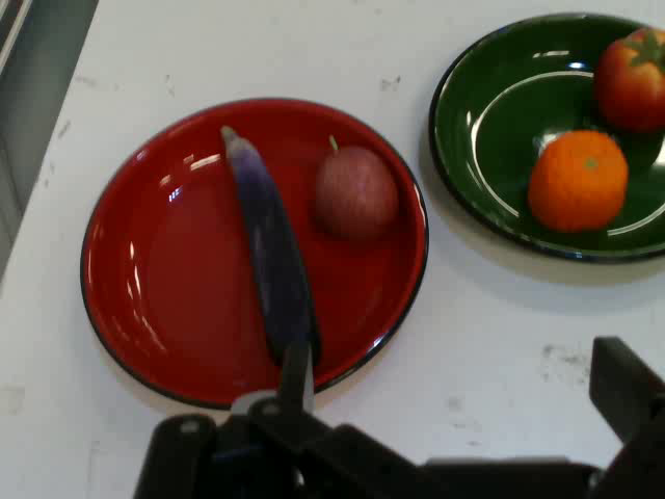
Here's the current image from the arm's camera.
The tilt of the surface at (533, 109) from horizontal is 2°.
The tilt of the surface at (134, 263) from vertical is 62°.
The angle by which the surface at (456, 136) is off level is 44°.
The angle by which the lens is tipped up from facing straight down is 28°.
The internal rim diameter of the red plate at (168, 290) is 23.0 cm.
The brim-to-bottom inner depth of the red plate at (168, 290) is 3.4 cm.
